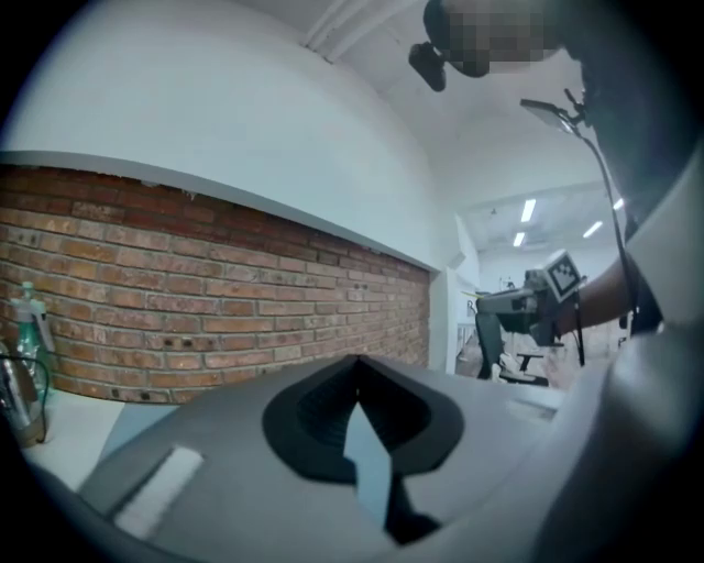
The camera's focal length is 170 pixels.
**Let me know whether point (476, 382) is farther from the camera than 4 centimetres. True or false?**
True.

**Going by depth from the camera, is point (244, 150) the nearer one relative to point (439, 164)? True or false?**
True.

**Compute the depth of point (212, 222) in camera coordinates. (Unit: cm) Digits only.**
42.0

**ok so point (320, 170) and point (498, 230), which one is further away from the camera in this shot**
point (498, 230)

